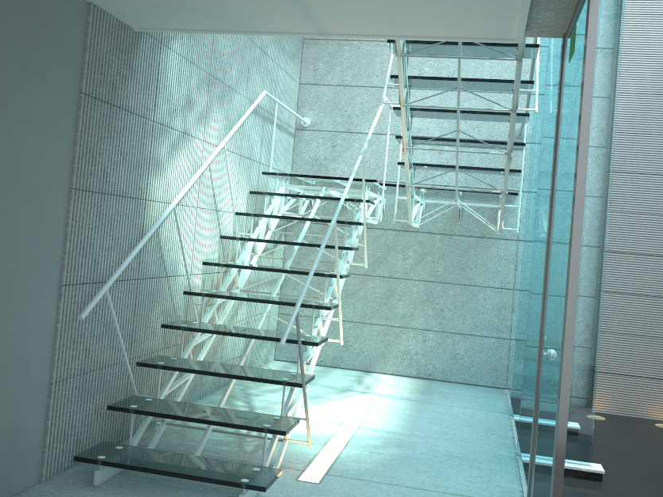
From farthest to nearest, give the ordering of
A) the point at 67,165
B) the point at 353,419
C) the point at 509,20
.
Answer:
the point at 353,419 → the point at 67,165 → the point at 509,20

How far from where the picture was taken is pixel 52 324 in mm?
2923

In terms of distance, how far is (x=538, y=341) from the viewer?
311cm

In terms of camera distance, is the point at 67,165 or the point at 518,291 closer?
the point at 67,165

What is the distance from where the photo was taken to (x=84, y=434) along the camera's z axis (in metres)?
3.23

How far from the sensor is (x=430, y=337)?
586 cm

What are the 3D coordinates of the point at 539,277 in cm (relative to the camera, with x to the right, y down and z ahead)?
(97, 13, 328)

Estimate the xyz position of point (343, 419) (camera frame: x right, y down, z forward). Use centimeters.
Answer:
(7, 105, 437)

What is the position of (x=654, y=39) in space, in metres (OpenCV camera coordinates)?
(2.51, -1.62, 5.34)

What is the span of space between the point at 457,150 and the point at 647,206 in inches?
79.3

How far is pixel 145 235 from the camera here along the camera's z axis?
342 cm

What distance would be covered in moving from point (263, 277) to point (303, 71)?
6.13 feet

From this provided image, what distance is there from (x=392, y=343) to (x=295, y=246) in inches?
71.1

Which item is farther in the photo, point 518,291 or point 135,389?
point 518,291

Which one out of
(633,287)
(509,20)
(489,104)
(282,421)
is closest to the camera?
(509,20)

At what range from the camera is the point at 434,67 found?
19.2 ft

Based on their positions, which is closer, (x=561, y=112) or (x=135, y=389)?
(x=561, y=112)

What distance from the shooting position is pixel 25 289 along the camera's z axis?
8.95 feet

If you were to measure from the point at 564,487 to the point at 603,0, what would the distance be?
2615mm

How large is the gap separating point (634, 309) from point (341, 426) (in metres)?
2.62

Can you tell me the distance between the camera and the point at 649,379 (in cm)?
534

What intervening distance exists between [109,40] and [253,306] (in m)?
2.74

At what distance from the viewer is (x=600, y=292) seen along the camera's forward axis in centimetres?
380
